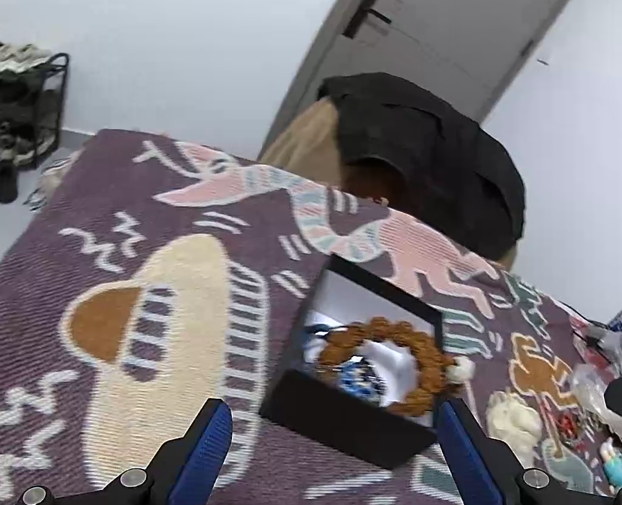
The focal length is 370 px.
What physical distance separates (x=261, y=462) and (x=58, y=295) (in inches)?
6.83

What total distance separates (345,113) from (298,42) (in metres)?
1.058

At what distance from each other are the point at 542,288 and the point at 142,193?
3.990ft

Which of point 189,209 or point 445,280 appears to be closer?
point 189,209

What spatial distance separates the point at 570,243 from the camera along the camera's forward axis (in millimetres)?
1015

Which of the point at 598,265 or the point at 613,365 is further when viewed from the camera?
the point at 598,265

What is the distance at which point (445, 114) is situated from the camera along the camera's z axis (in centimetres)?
65.1

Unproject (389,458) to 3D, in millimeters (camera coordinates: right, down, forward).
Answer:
(50, 132, 209)

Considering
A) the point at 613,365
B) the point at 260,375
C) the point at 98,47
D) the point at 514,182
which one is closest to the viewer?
the point at 260,375

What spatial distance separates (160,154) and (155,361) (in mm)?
241

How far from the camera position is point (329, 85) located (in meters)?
0.629

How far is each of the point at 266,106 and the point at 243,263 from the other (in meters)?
1.425

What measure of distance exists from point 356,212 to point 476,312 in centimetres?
19.7

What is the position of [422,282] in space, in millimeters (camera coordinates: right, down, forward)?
(132, 34, 423)

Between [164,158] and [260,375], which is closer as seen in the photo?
[260,375]

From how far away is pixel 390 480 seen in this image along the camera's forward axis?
0.212 m

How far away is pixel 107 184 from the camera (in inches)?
12.15

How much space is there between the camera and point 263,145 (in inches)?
66.39

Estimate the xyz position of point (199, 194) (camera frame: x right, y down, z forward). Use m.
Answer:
(-0.114, -0.061, 0.364)

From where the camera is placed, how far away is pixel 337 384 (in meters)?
0.235

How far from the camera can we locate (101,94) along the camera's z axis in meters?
1.396

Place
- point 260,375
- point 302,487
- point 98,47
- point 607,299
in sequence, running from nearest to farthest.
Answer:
point 302,487, point 260,375, point 607,299, point 98,47

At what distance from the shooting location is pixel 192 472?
0.076 meters
